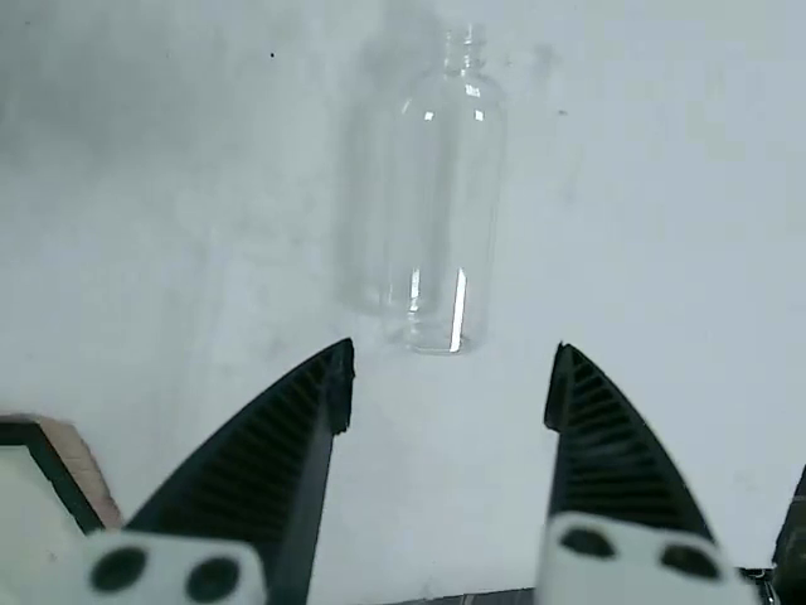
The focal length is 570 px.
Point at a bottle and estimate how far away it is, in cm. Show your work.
Location: (446, 156)
Opposite edges: (428, 351), (458, 29)
Span in the image = √((458 - 428)² + (351 - 29)²) = 323 px
Real span ≈ 12.1 cm
Depth = focal length · real span / span in the image = 570 · 12.1 / 323 = 21.4 cm
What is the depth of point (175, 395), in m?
0.201
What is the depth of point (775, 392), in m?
0.307
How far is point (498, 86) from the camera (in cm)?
21.2
